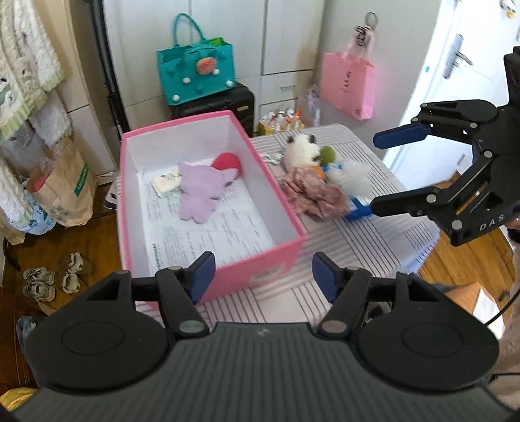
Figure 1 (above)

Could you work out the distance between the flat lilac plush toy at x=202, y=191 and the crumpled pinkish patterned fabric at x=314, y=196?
18.2 cm.
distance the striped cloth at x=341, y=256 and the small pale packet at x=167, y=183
32.3 cm.
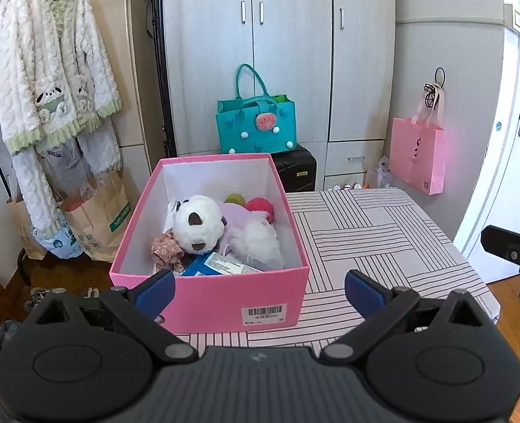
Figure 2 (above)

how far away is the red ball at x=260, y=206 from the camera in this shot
47.0 cm.
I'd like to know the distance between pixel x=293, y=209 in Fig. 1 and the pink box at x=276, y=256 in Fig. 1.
15.1 cm.
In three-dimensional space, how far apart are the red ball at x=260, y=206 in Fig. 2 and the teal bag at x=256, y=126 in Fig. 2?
57.3 cm.
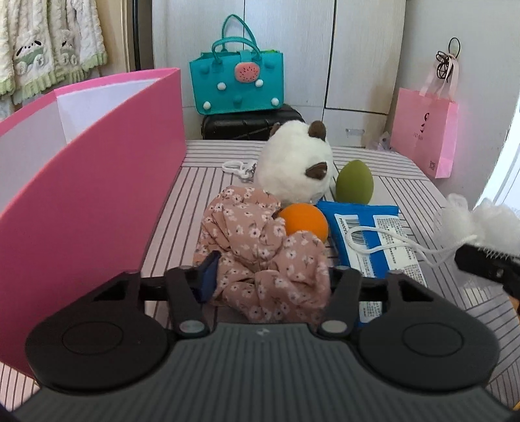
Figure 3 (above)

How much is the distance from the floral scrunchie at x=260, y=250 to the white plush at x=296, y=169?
8.7 cm.
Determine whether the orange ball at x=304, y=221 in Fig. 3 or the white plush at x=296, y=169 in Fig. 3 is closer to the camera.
The orange ball.
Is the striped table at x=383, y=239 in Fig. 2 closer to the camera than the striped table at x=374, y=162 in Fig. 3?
No.
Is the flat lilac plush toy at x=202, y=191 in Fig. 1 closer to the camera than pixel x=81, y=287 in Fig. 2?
Yes.
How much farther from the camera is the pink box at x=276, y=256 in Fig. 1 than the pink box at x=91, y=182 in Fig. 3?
16.7 cm.
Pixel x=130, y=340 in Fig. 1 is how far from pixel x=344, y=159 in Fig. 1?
54.9 cm.
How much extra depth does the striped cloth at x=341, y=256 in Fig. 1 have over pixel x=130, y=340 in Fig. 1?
32.6 cm.
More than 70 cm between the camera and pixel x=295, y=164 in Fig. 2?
Yes.
